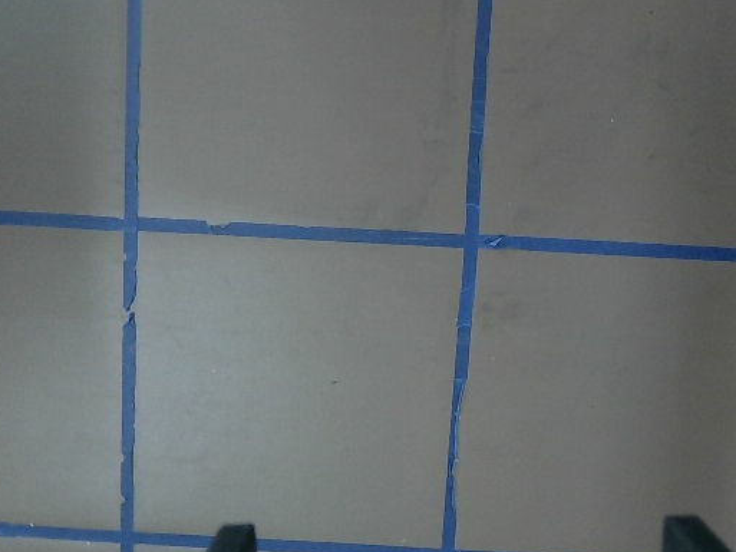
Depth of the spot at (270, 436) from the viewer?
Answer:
49.6 centimetres.
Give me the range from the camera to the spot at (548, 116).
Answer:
46.3 centimetres.
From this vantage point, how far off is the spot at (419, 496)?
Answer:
49.4 centimetres.
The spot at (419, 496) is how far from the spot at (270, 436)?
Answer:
12.0 centimetres.
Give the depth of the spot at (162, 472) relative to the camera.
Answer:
50.3 centimetres.
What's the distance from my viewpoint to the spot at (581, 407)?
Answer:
48.1 centimetres.
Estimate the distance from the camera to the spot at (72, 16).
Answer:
47.6 centimetres.
